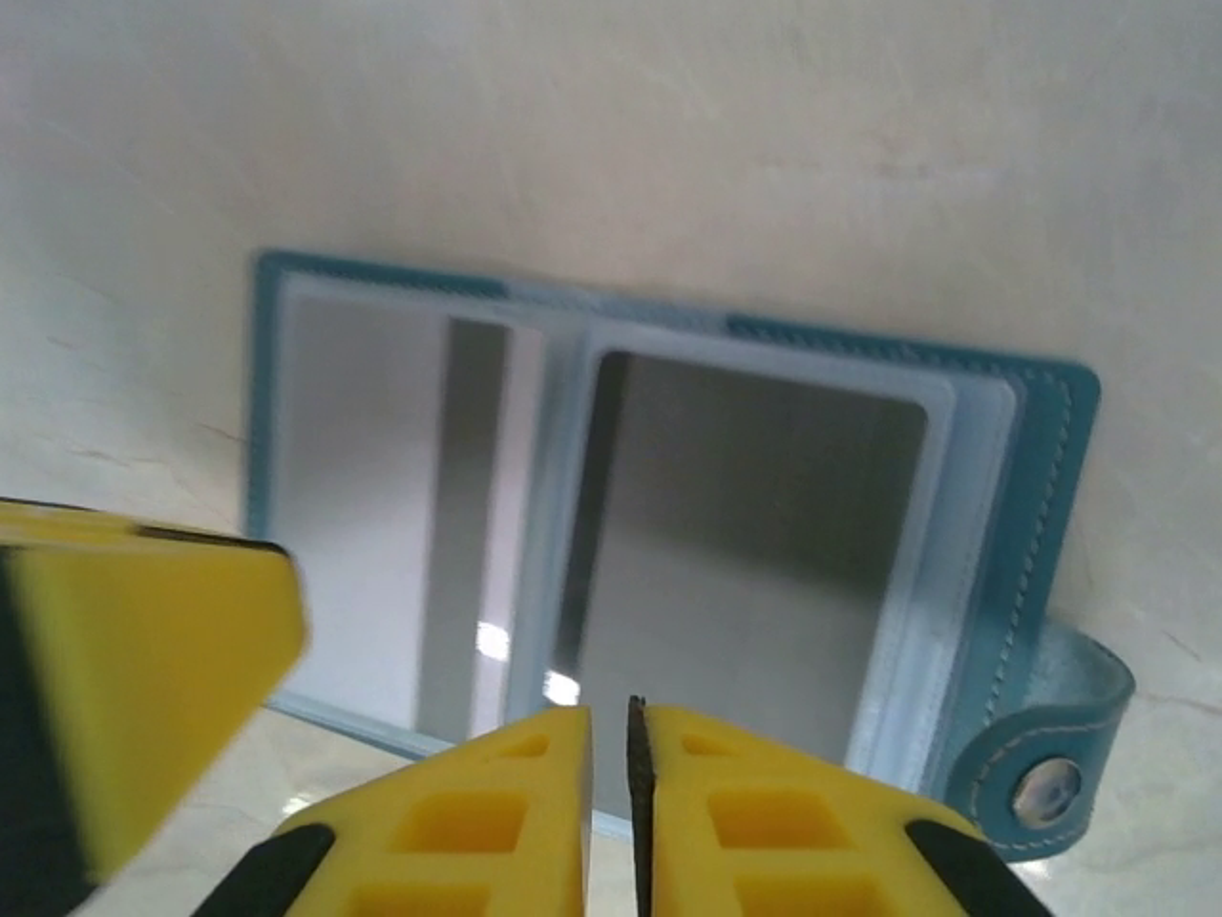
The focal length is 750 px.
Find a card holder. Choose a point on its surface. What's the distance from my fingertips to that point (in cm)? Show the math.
Where the fingertips would meet: pixel (614, 744), depth ≈ 9.3 cm
Card holder: pixel (541, 495), depth ≈ 14.2 cm
Forward = object depth − fingertip depth = 14.2 − 9.3 = 4.9 cm
Right of the fingertips ≈ -1.3 cm
Down from the fingertips ≈ -2.9 cm
Distance = √(forward² + right² + down²) = √(4.9² + (-1.3)² + (-2.9)²) = 5.8 cm
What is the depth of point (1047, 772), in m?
0.119
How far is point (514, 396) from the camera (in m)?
0.146
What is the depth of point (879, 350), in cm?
12.3
